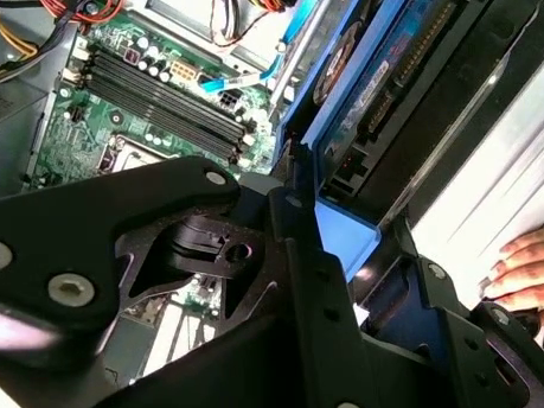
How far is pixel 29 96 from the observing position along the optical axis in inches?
15.72

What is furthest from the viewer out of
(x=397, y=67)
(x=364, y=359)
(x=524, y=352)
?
(x=397, y=67)

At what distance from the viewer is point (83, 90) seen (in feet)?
1.32

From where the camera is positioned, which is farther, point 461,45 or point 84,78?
point 84,78

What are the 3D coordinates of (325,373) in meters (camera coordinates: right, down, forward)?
(0.008, 0.025, 0.069)

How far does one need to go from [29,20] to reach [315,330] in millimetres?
404

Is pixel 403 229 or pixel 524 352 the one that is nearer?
pixel 524 352

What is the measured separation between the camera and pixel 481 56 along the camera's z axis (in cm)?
12.0

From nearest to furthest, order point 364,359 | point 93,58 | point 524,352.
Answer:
point 364,359 < point 524,352 < point 93,58

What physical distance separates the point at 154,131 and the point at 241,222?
1.073ft

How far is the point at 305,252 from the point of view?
9.5 cm

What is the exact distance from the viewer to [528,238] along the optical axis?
450 mm

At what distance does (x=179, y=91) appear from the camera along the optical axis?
1.285 ft

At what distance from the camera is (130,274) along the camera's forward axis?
95 mm

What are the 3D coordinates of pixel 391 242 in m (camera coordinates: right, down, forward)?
(0.035, 0.011, 0.135)

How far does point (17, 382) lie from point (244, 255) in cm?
5.6

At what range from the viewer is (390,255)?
0.434ft

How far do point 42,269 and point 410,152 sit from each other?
10.2 centimetres

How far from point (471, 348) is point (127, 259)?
7.0cm

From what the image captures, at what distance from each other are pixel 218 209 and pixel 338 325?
0.132 ft

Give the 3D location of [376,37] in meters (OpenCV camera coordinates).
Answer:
(0.030, -0.048, 0.136)

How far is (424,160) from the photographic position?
0.445 feet

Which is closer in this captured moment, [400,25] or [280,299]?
[280,299]
